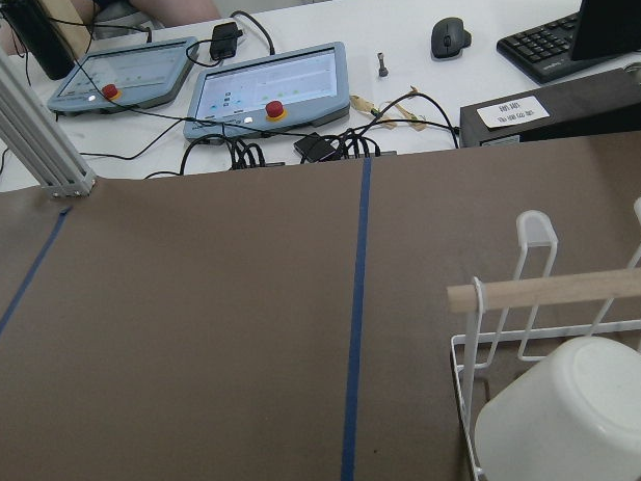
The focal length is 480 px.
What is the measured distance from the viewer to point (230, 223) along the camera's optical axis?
563 mm

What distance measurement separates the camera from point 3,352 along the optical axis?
20.01 inches

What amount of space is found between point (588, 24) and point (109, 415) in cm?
64.3

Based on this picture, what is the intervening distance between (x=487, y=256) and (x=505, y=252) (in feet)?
0.054

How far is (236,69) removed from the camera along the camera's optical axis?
0.946 metres

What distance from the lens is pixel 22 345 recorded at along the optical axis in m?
0.510

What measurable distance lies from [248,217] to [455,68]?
51.3 centimetres

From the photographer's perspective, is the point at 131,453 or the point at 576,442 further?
the point at 131,453

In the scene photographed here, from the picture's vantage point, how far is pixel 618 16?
530 millimetres

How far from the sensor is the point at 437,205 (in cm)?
51.4

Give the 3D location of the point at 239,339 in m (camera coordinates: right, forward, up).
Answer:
(-0.077, 0.459, -0.094)

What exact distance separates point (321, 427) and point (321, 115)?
21.35 inches

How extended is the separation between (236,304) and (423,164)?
0.873ft

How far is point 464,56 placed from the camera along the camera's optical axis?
0.865 meters

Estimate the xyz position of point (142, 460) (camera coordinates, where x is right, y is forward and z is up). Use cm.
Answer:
(-14.8, 40.2, -18.4)

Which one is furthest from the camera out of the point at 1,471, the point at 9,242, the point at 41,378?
the point at 9,242

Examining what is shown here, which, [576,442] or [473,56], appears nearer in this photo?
[576,442]

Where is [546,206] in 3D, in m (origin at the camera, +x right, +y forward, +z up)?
(0.229, 0.484, 0.035)

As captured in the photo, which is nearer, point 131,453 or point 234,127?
point 131,453

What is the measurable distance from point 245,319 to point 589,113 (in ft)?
1.641

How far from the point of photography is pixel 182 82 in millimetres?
1003

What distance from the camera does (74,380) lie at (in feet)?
1.534

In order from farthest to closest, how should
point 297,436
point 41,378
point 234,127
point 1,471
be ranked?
point 234,127
point 41,378
point 1,471
point 297,436
